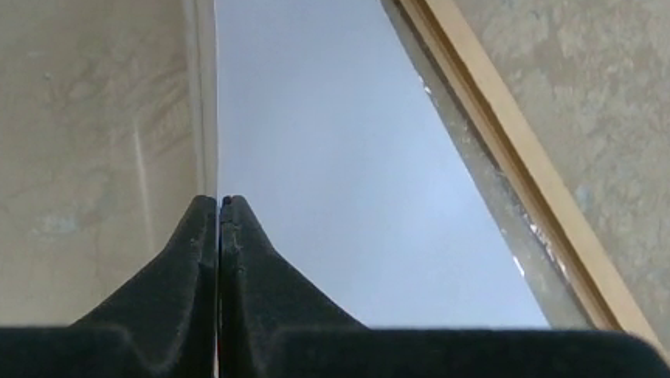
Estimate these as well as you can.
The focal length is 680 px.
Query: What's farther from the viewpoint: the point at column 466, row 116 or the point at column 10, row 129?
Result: the point at column 466, row 116
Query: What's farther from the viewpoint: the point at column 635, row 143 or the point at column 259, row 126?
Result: the point at column 635, row 143
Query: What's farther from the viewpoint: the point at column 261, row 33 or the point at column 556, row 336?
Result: the point at column 261, row 33
